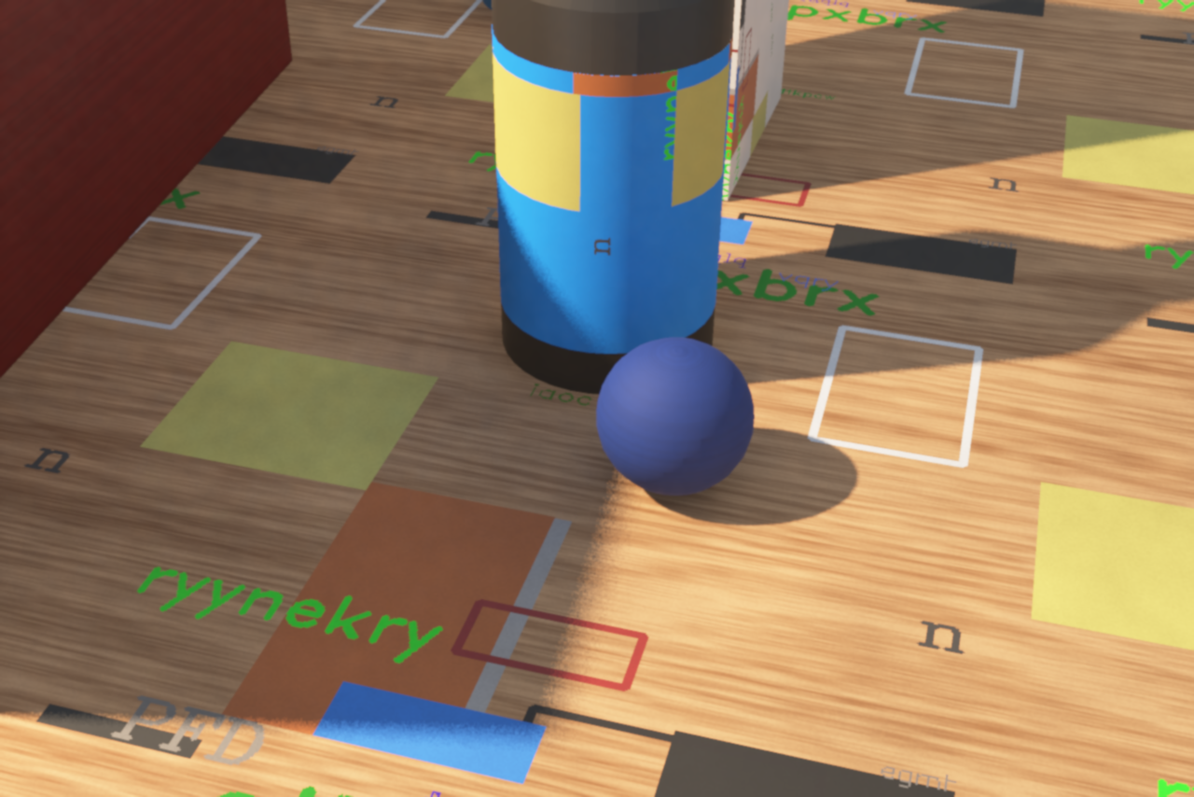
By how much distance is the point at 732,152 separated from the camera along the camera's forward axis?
0.547 meters

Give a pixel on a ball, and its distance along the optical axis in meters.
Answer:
[675, 416], 0.390 meters

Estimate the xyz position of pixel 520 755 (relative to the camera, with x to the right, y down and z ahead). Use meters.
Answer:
(-0.017, 0.080, 0.342)

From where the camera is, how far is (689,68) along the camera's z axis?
402 millimetres

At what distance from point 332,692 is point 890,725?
0.130 metres

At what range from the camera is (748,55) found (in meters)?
0.542

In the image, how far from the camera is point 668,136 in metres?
0.410

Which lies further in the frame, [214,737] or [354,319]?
[354,319]

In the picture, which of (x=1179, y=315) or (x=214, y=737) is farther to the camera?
(x=1179, y=315)

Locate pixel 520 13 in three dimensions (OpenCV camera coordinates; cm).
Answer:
(-2.0, -10.1, 39.8)

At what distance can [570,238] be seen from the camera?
427 mm

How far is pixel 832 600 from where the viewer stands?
1.261 feet

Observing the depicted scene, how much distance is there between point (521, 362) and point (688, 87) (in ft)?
0.344

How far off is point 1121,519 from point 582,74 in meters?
0.188

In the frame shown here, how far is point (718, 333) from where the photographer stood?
48.4 cm

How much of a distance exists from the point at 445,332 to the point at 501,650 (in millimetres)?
143

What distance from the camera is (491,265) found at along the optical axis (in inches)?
20.36

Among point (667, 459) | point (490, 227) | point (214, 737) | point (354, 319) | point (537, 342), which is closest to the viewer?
point (214, 737)
